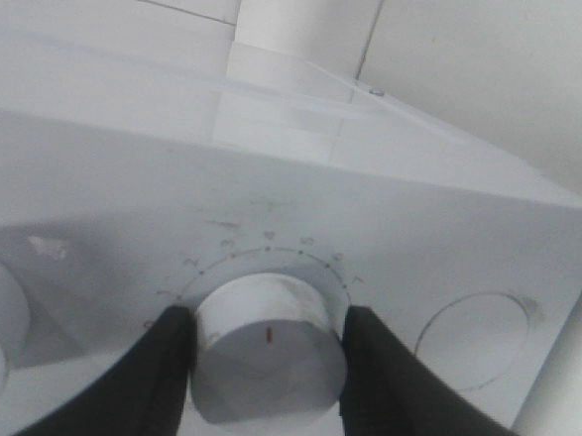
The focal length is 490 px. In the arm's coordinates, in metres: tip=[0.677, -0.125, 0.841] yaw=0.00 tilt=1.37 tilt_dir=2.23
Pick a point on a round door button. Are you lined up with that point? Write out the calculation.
Round door button: at (472, 342)
Going straight down, the gripper lands at: (265, 348)
Error right in the image ≈ 0.006 m
Error up in the image ≈ 0.005 m
Image right, in the arm's axes = (cos(yaw), sin(yaw)) = (cos(0.00), sin(0.00)) = (1.000, 0.000)
Image up, in the arm's axes = (-sin(yaw), cos(yaw)) = (0.000, 1.000)
Move = error right * image right + error up * image up = 0.006 * (1.000, 0.000) + 0.005 * (0.000, 1.000) = (0.006, 0.005) m
New position = tip + move = (0.677, -0.125) + (0.006, 0.005) = (0.683, -0.120) m
Distance to move = sqrt(0.006^2 + 0.005^2) = 0.008 m
Lined up (within 0.02 m)? 0.008 < 0.02, so yes
